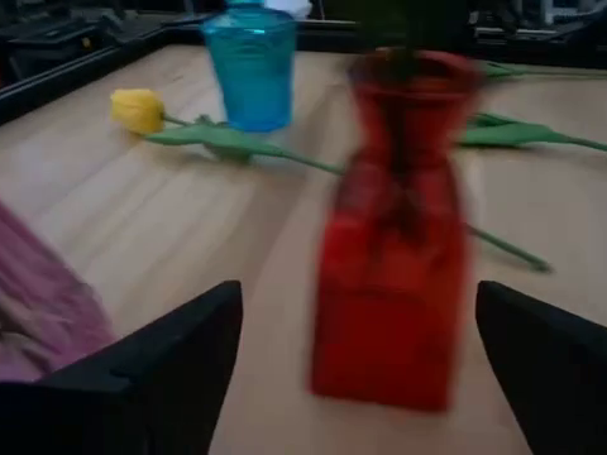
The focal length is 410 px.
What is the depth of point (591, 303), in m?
0.183
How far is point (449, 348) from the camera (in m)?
0.132
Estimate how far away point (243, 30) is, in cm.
28.3
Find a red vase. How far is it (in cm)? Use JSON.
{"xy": [393, 254], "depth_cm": 12.4}
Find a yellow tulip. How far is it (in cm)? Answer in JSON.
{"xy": [138, 108], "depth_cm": 31.0}
